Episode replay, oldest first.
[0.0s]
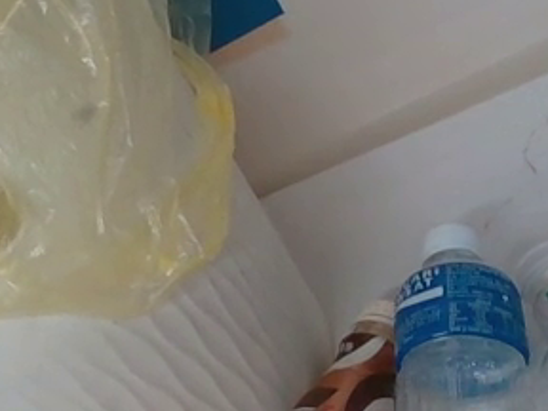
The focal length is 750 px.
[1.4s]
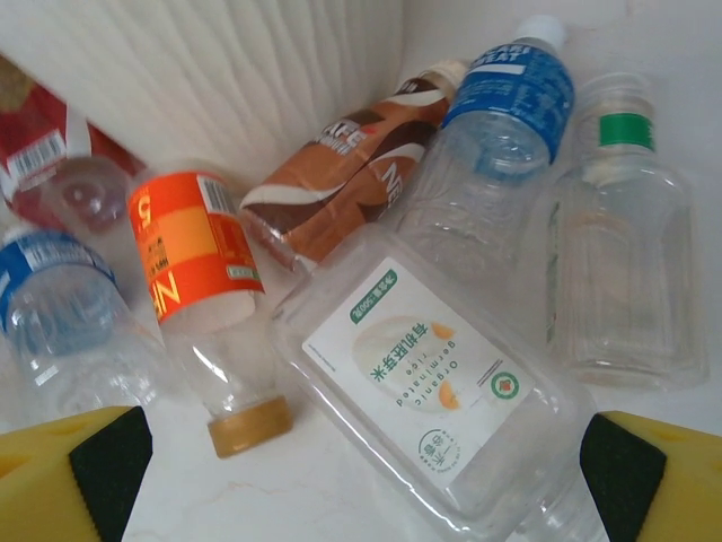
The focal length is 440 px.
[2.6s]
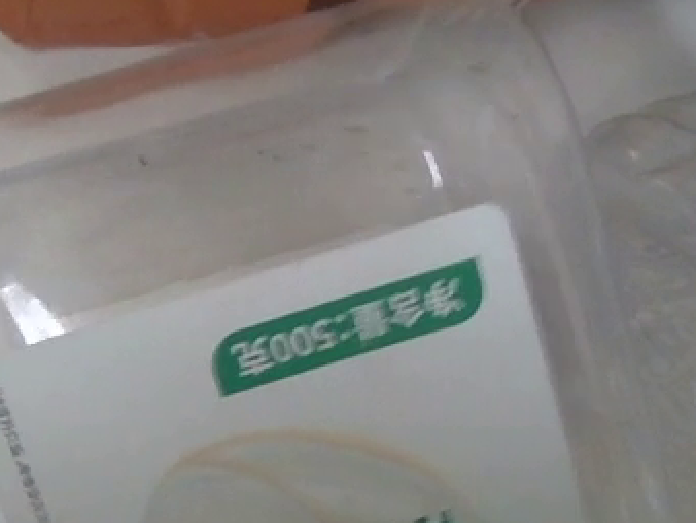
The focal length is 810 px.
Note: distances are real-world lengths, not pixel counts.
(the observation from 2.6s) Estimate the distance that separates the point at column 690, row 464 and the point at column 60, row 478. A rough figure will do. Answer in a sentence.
I get 5 inches.
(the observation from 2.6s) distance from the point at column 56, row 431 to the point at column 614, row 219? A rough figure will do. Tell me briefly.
Roughly 4 inches in a straight line.
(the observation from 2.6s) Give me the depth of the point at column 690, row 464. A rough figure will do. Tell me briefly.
Maybe 6 inches.
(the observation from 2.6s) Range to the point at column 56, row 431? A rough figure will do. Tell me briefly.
Approximately 3 inches.
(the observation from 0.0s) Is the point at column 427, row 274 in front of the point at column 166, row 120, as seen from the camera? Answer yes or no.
no
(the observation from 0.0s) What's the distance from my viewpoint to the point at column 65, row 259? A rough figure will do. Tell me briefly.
Roughly 10 inches.
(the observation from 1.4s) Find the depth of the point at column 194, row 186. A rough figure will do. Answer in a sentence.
The depth is 10 inches.
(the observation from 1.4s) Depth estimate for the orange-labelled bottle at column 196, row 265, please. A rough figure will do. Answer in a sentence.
The depth is 9 inches.
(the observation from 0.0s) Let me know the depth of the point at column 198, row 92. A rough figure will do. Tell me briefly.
Maybe 12 inches.
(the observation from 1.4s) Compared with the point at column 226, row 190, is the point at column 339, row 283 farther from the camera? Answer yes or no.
no
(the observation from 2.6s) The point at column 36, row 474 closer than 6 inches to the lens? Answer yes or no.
yes
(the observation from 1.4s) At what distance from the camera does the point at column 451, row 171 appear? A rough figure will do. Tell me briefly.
Approximately 9 inches.
